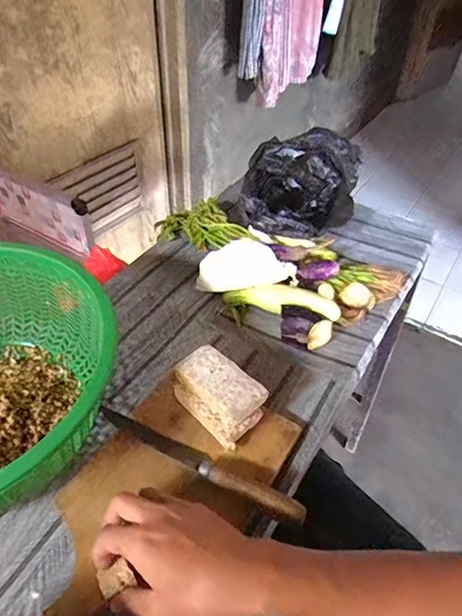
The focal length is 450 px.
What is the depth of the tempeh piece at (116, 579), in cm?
39.5
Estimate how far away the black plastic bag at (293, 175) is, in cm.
79.2
